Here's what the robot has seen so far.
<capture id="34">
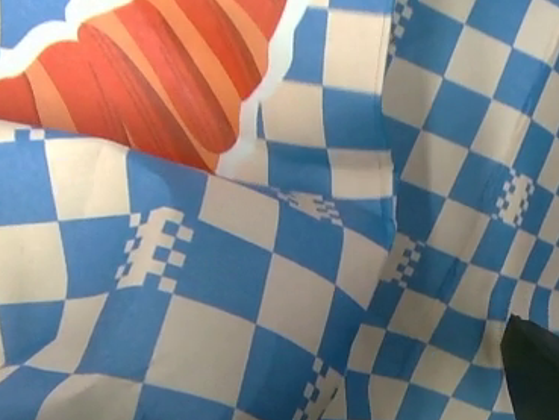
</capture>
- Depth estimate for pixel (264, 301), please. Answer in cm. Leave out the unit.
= 8.3
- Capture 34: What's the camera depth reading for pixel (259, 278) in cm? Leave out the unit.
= 8.4
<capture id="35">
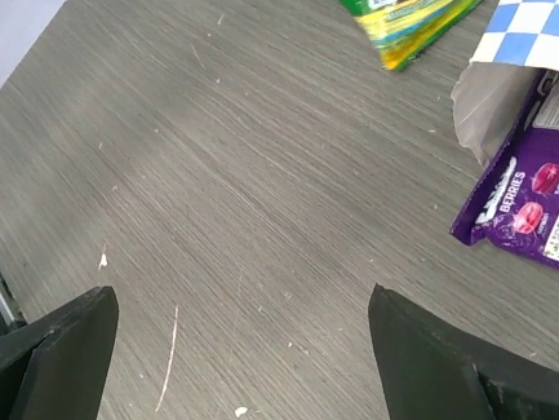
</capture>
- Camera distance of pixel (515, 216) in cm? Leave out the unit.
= 28.0
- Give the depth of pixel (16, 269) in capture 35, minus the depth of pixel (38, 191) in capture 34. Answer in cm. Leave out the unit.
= 40.0
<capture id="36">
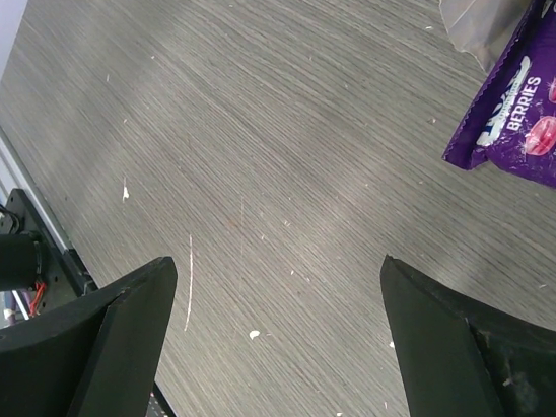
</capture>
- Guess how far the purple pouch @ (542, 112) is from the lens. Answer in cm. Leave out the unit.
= 17.1
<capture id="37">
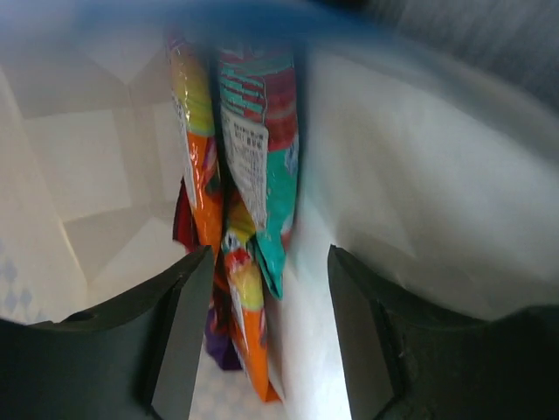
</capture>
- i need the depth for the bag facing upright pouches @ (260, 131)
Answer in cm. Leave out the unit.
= 14.5
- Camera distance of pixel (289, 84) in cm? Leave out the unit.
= 13.6
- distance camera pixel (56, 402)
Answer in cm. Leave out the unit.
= 5.0
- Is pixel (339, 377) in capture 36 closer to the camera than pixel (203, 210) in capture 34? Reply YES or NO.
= NO
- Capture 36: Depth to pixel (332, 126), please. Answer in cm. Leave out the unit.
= 26.1
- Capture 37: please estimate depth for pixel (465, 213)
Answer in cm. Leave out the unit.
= 8.8
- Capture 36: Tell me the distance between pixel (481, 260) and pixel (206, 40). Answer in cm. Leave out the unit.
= 26.4
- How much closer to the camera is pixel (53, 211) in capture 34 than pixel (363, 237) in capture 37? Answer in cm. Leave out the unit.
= 4.3
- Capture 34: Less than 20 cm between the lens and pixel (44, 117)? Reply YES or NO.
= YES
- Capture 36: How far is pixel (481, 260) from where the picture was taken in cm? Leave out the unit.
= 20.8
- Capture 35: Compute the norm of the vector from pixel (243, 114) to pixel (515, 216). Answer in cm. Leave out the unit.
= 23.1
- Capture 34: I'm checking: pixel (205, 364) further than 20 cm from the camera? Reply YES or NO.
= NO
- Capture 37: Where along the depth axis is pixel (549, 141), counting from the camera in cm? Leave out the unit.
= 6.7
